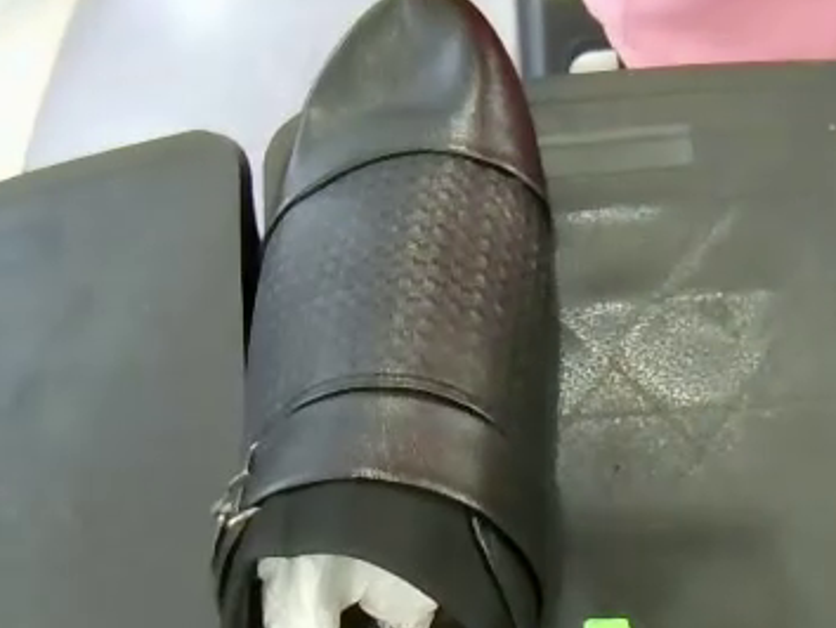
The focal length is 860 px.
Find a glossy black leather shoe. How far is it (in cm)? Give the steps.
Position in the image: (402, 348)
Endpoints: (248, 463), (554, 491)
Size in the image = sqrt((554 - 248)^2 + (491 - 463)^2) = 307 px
True size: about 7.0 cm
Depth = focal length * true size / size in the image = 860 * 7.0 / 307 = 19.6 cm
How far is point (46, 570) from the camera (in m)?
0.281
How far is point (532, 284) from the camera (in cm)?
21.0
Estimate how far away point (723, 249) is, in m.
0.249
